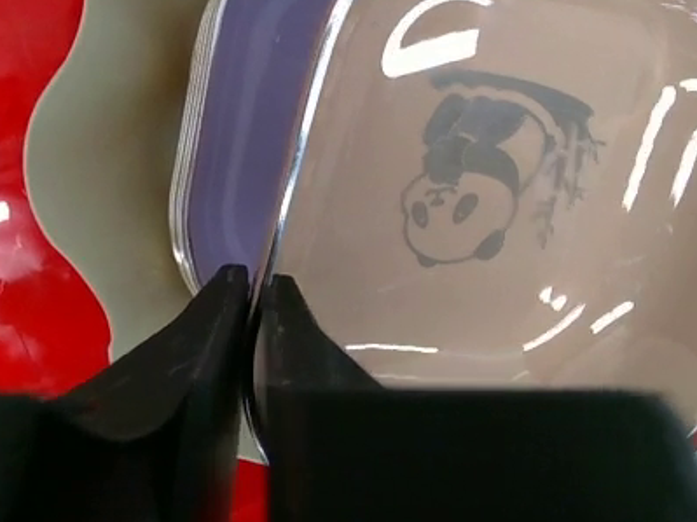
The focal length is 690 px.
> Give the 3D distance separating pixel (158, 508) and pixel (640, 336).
about 0.176 m
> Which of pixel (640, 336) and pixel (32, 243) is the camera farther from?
pixel (32, 243)
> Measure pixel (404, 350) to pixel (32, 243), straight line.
about 0.139 m
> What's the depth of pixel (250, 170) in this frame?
about 0.203 m
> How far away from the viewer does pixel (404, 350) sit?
about 0.185 m
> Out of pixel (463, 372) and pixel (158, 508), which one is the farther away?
pixel (463, 372)
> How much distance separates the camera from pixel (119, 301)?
about 0.187 m
